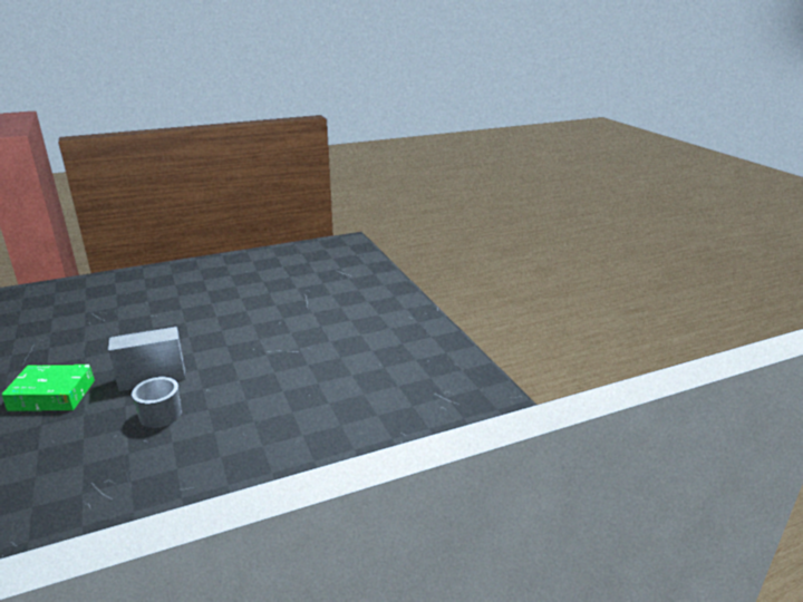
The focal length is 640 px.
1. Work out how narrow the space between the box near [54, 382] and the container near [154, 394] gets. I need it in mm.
80
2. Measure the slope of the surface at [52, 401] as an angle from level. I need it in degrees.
90
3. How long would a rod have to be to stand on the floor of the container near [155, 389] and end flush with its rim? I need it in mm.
33
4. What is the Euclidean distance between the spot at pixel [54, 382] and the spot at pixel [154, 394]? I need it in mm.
120
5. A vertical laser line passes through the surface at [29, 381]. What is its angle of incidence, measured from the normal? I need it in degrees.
0
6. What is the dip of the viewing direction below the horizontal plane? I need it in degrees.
28
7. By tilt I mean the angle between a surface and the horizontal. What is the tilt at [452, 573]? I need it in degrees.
90
